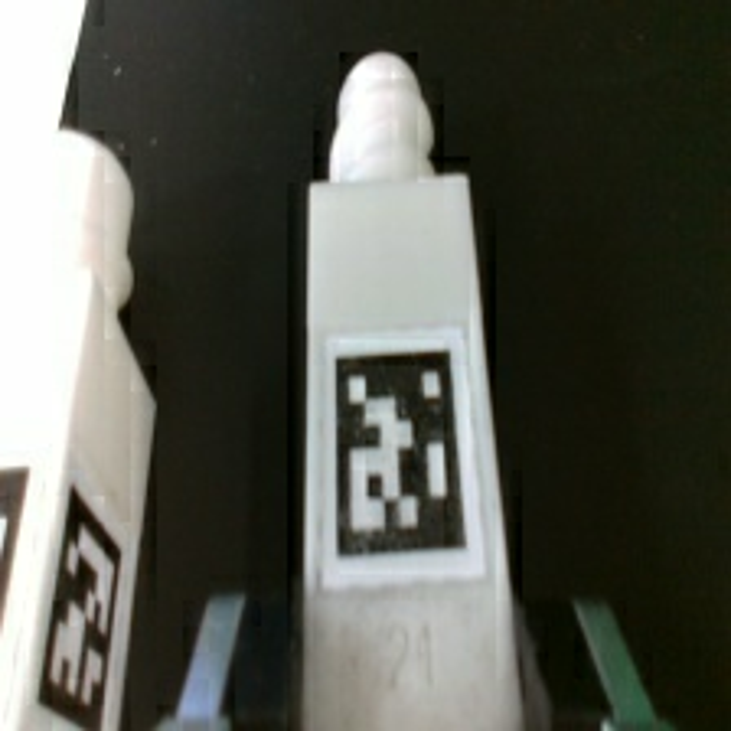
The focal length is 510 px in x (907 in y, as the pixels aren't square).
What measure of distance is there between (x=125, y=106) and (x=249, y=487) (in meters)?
0.080

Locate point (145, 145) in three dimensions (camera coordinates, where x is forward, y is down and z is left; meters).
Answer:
(0.146, -0.034, 0.064)

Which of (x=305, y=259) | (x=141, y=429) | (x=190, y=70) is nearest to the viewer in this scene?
(x=141, y=429)

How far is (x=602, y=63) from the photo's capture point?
0.152 metres

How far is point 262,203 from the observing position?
0.139m

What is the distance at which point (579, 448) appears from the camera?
11.7 cm

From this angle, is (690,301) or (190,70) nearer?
(690,301)

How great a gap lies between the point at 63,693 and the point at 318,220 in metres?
0.060

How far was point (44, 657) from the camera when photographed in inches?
3.11

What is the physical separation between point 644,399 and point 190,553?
10.4cm

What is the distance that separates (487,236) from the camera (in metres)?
0.135

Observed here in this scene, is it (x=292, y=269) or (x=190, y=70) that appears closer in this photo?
(x=292, y=269)

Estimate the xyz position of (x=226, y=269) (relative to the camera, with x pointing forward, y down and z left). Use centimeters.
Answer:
(13.3, -1.3, 3.7)

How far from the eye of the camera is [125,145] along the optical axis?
0.146 m

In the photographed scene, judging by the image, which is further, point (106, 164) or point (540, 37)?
point (540, 37)

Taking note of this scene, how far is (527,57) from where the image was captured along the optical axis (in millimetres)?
153

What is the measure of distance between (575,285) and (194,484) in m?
0.096

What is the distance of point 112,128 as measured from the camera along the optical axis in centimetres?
14.8

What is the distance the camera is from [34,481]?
0.274 ft

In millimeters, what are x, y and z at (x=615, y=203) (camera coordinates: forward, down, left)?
(137, -23, -65)

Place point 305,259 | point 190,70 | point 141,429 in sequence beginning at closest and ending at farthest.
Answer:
point 141,429, point 305,259, point 190,70

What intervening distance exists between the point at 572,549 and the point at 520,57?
0.085 meters

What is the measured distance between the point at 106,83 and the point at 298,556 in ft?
0.338
